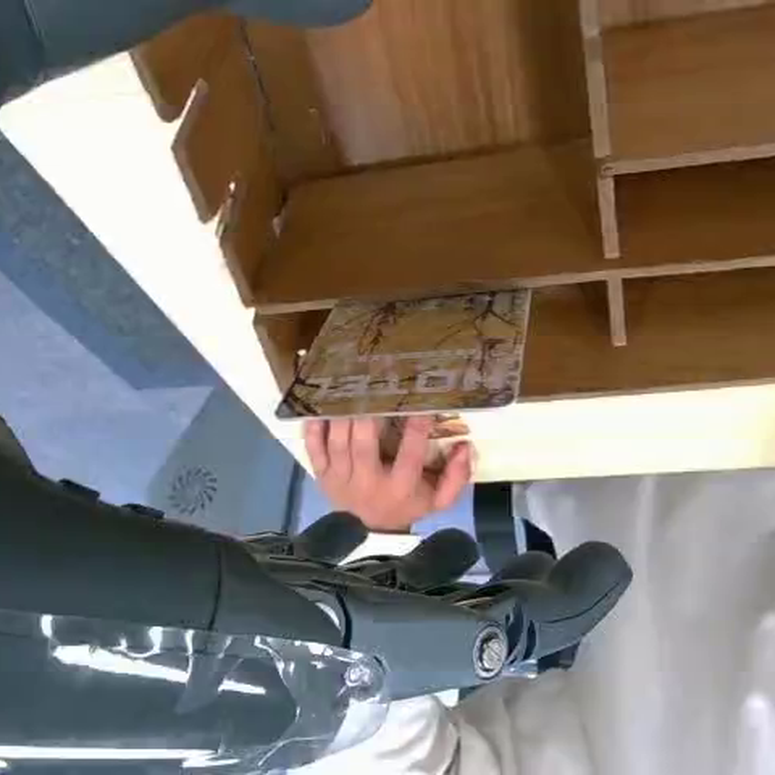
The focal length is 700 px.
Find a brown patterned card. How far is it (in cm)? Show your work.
Pixel: (406, 356)
Opposite edges: (302, 363), (524, 348)
Apparent size = sqrt((524 - 302)**2 + (363 - 348)**2) = 223 px
Actual size ~ 5.5 cm
Depth = focal length * actual size / apparent size = 700 * 5.5 / 223 = 17.3 cm
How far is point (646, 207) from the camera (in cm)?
18.7
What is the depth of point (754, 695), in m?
0.612
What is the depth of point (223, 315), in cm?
40.5
